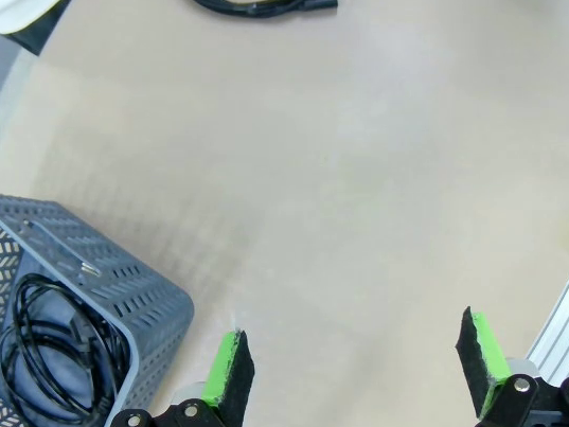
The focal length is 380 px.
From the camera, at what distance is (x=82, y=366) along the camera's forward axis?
12.66 inches

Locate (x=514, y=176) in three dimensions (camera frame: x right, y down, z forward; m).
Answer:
(0.201, -0.034, 0.295)

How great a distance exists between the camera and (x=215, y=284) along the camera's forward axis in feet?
1.078

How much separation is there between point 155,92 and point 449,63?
269 mm

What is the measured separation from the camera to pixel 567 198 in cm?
28.8

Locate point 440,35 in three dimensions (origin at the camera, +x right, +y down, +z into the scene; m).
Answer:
(0.141, -0.160, 0.302)

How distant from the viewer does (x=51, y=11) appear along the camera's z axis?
0.354 m

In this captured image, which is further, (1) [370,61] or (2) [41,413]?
(2) [41,413]

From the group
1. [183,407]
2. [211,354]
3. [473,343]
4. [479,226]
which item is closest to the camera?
[183,407]

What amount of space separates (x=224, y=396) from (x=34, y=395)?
1.345 feet

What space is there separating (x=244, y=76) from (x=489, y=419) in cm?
31.4

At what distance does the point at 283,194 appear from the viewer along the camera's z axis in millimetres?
321

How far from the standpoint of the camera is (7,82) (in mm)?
1456

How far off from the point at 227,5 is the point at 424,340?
0.344 meters

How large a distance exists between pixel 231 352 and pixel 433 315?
9.42 inches

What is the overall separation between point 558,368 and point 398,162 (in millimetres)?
407

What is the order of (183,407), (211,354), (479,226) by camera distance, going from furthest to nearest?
1. (211,354)
2. (479,226)
3. (183,407)

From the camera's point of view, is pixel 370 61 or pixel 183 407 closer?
pixel 183 407

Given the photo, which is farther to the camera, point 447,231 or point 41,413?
point 41,413

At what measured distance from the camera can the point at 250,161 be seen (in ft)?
1.063

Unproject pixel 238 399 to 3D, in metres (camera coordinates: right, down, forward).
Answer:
(-0.014, 0.059, 0.111)

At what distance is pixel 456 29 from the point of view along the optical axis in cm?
30.0

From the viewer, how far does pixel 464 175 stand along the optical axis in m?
0.301
